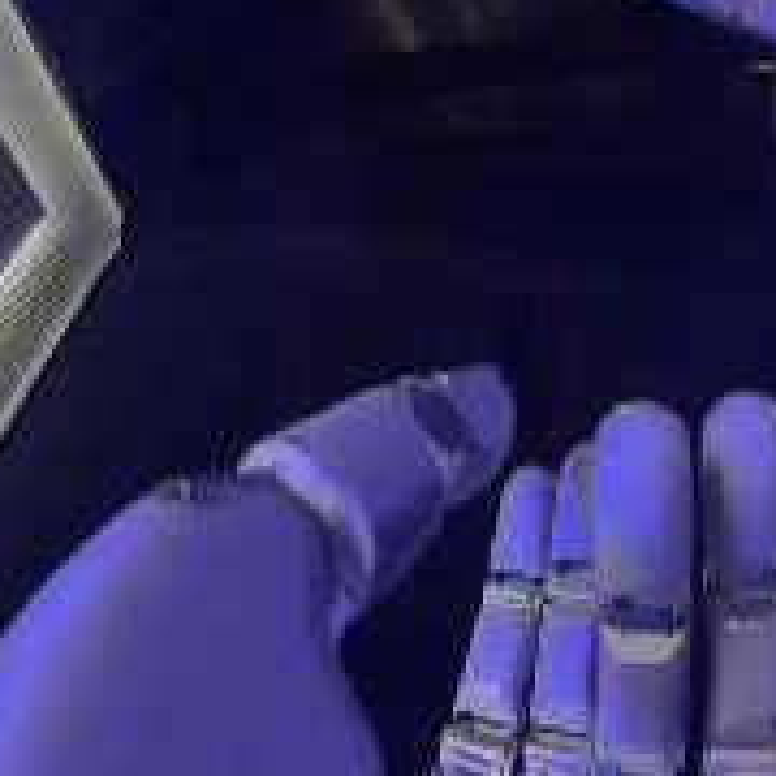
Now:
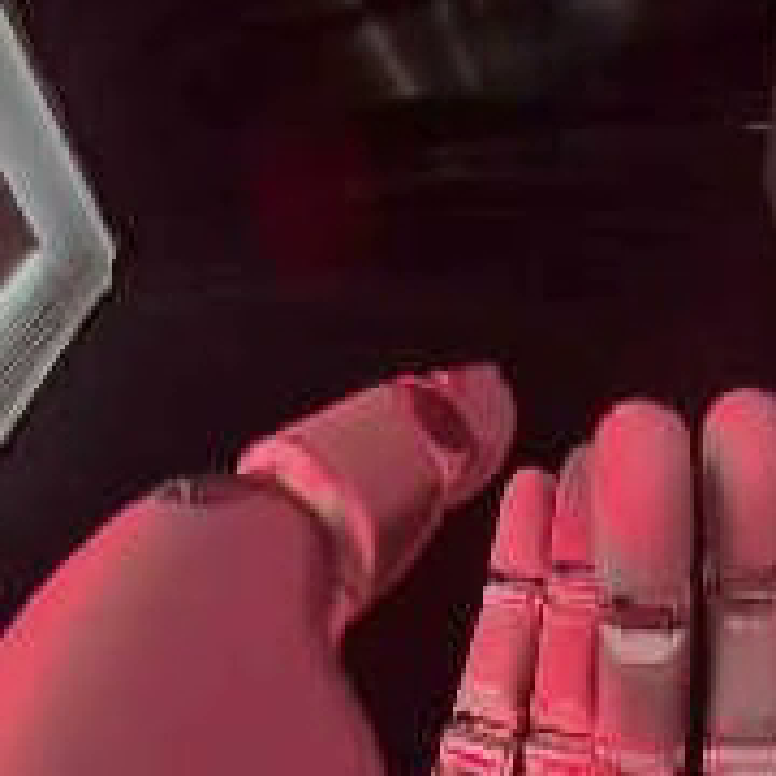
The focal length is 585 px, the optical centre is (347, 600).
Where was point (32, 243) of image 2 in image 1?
[38, 212]
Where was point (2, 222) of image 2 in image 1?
[7, 192]
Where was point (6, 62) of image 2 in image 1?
[6, 34]
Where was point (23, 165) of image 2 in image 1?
[27, 136]
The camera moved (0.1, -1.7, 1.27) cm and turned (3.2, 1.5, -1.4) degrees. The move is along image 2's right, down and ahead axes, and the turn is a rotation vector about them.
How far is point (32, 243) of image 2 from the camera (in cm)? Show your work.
Same point in image 1: (38, 212)
Lens distortion: too large to triangulate
Depth by eye ≈ 162.7 cm
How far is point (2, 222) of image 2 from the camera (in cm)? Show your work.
Same point in image 1: (7, 192)
Lens distortion: too large to triangulate
Depth by eye ≈ 151.1 cm
